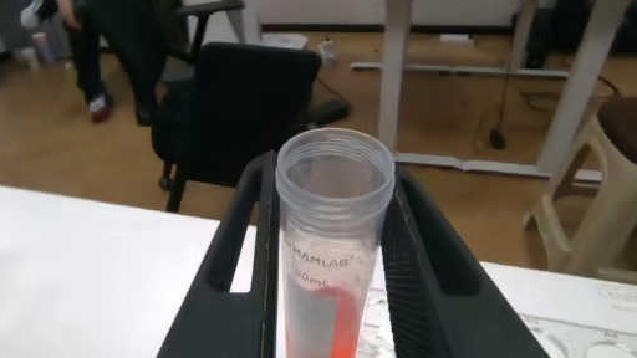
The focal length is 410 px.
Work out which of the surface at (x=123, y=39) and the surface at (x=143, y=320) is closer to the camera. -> It looks like the surface at (x=143, y=320) is nearer.
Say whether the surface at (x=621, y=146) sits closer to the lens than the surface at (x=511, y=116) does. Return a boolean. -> true
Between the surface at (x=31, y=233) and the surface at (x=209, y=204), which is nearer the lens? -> I'd say the surface at (x=31, y=233).
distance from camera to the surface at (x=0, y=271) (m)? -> Roughly 0.340 m.
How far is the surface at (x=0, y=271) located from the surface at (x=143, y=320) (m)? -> I'd say 0.159 m.
